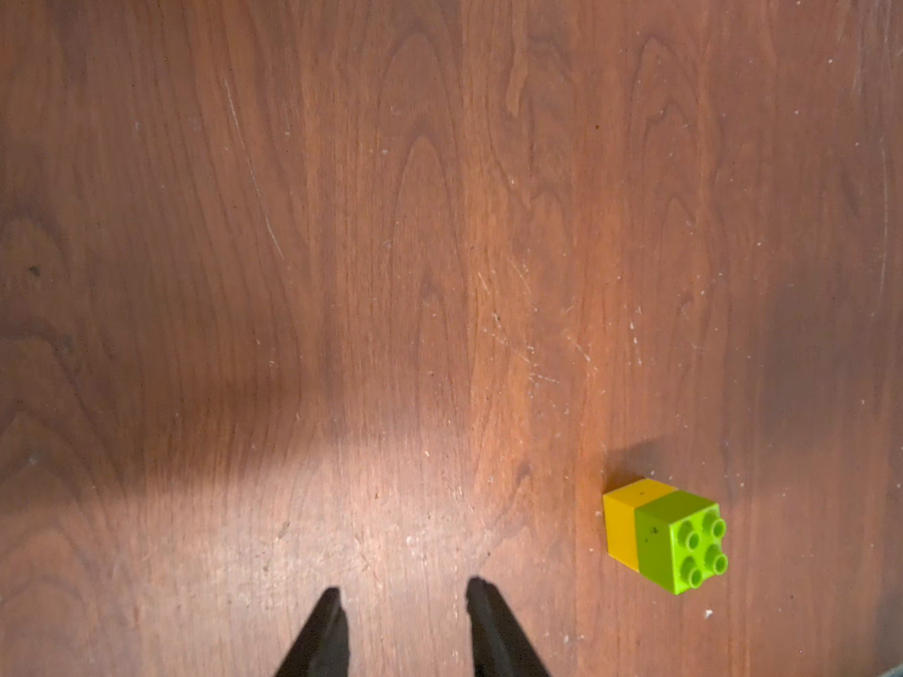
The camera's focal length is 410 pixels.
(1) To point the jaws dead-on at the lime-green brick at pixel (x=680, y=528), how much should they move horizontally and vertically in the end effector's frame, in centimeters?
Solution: Right 11.8 cm, down 5.9 cm
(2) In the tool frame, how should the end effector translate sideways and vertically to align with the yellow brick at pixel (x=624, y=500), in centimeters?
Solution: Right 10.2 cm, down 6.2 cm
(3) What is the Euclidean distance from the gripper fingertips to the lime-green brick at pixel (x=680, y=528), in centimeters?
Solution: About 14.9 cm
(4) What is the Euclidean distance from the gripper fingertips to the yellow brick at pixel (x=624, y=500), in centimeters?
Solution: About 14.8 cm
